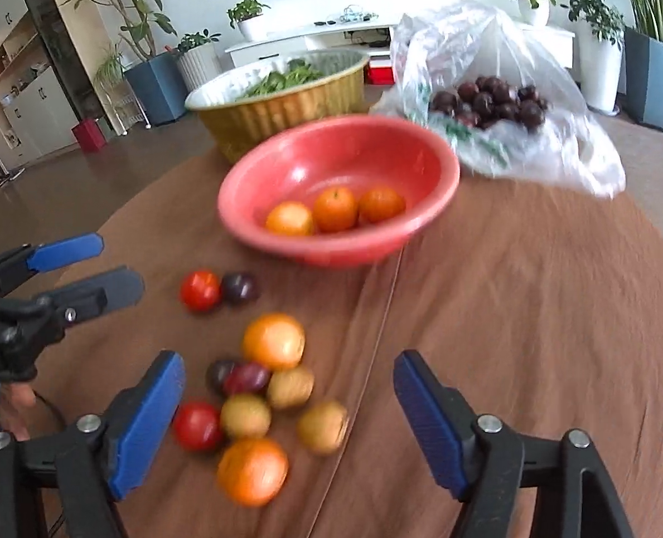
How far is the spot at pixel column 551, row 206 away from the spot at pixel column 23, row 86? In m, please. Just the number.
4.45
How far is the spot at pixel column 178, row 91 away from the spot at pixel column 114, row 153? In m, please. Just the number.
0.71
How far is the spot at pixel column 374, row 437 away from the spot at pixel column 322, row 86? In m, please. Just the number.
0.32
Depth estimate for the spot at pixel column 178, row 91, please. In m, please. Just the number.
2.10
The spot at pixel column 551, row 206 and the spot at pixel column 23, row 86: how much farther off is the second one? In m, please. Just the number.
1.89
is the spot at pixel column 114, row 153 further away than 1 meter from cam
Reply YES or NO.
YES.
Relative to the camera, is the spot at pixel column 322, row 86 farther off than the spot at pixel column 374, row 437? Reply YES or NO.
YES.
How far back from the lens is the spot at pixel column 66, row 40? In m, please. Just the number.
1.79
